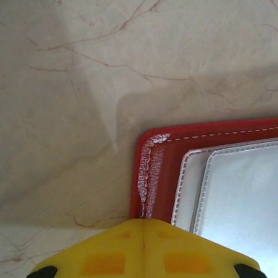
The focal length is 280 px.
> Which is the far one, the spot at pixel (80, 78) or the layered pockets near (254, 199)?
The layered pockets near (254, 199).
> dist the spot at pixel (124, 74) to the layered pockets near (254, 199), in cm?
7.2 cm.
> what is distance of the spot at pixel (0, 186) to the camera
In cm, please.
7.1 cm.
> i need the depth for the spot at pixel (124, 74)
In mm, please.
71 mm.
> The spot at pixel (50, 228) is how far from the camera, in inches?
3.3 in.
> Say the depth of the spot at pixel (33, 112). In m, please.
0.066 m.
